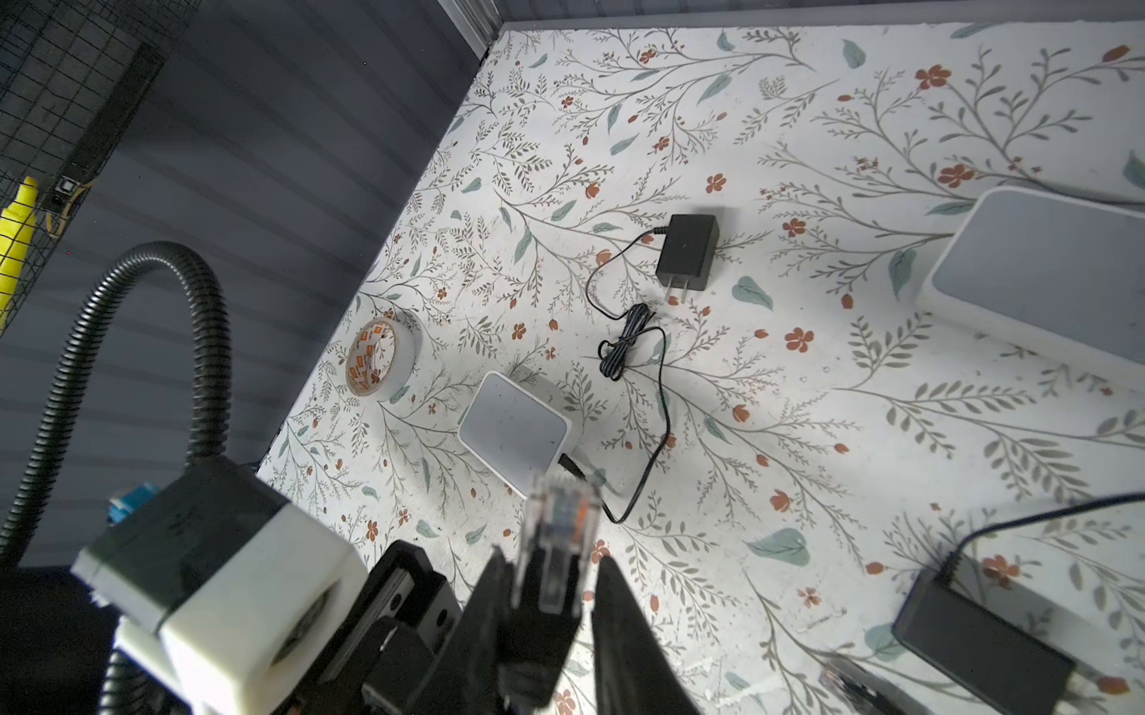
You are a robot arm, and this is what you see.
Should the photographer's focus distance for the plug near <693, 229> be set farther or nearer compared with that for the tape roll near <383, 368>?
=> Nearer
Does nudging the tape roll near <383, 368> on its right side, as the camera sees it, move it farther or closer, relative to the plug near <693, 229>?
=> Farther
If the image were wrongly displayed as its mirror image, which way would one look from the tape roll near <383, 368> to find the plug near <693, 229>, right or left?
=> Left
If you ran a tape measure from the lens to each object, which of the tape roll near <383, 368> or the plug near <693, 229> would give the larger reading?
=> The tape roll
